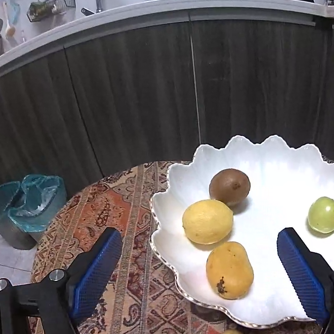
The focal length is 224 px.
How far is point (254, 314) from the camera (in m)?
0.168
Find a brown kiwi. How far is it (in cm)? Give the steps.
Position in the image: (229, 187)
Opposite edges: (212, 178), (248, 194)
Apparent size = √((248 − 212)² + (194 − 178)²) = 39 px
Physical size ≈ 5.3 cm
Distance = focal length × physical size / apparent size = 224 × 5.3 / 39 = 30.4 cm
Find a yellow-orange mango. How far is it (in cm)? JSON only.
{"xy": [229, 270], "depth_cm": 20.2}
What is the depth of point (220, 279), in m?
0.196
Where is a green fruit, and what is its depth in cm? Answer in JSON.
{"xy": [324, 215], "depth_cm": 24.3}
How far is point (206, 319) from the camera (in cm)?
20.4
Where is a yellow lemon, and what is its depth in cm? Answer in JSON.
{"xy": [207, 222], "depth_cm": 24.8}
